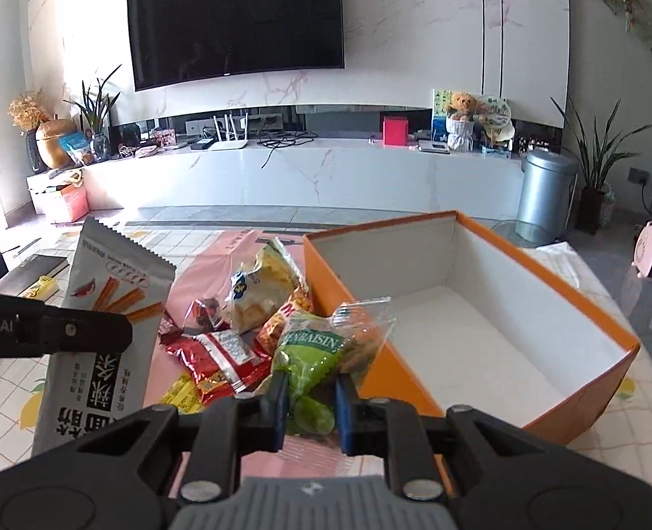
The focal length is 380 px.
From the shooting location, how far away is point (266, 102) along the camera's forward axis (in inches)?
77.03

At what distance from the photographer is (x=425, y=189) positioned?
70.69 inches

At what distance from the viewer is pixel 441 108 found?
1.790m

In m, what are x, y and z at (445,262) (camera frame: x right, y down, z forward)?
(0.170, -0.005, 0.519)

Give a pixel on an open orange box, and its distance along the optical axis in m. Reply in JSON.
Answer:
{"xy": [587, 386], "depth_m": 0.220}

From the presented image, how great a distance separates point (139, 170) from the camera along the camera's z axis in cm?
196.8

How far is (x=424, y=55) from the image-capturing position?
66.44 inches

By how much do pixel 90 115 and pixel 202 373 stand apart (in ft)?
7.673

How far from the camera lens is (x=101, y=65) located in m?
1.863

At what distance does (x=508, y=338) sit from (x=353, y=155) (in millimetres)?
1485

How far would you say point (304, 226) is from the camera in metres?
1.745

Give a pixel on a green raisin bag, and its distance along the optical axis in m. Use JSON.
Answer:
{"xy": [319, 356], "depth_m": 0.133}

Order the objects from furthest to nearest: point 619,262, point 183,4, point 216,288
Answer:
point 183,4 > point 619,262 > point 216,288

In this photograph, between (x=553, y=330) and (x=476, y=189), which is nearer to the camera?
(x=553, y=330)

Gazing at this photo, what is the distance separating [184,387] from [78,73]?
2.585 meters

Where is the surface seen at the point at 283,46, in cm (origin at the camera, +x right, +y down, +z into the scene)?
(-20.4, -110.6, 167.7)

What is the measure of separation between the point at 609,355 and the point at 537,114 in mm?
1911

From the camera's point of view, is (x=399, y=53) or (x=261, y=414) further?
(x=399, y=53)

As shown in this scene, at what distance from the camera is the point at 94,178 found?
2.031m
